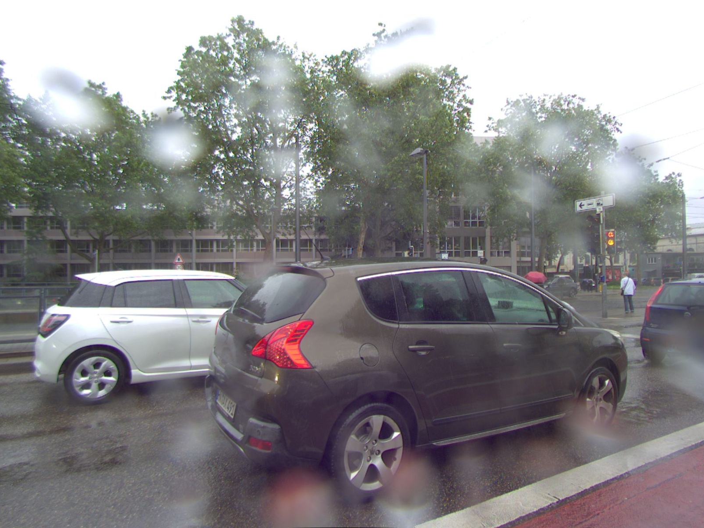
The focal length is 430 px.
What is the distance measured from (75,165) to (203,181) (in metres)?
18.4

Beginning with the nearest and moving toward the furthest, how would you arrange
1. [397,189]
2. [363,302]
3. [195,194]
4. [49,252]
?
1. [363,302]
2. [397,189]
3. [195,194]
4. [49,252]

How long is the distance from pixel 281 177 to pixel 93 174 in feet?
67.9

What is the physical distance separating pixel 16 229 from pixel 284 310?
7061cm

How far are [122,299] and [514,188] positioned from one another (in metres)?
51.5

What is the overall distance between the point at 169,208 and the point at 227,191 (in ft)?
59.5

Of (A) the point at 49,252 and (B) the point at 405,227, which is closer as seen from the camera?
(B) the point at 405,227

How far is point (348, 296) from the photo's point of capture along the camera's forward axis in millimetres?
2898

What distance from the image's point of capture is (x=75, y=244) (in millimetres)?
58290

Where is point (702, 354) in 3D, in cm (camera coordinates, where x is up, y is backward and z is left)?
(-133, -668, -535)

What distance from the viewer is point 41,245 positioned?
56694 mm

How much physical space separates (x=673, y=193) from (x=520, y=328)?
83.7m

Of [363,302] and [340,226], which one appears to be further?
[340,226]

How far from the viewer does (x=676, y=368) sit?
682cm

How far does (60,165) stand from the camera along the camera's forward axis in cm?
4212

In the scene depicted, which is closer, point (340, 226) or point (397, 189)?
point (397, 189)

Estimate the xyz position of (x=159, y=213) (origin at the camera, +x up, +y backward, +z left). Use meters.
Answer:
(5.55, -49.63, 22.10)

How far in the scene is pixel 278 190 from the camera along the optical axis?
3774 centimetres

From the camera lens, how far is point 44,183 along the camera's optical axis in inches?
1599

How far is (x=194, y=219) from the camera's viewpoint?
38.1 m

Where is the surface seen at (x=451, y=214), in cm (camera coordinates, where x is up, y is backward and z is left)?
(662, -6042, -1379)

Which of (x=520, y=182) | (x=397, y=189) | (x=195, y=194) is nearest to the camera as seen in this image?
(x=397, y=189)

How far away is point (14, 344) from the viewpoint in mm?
6953
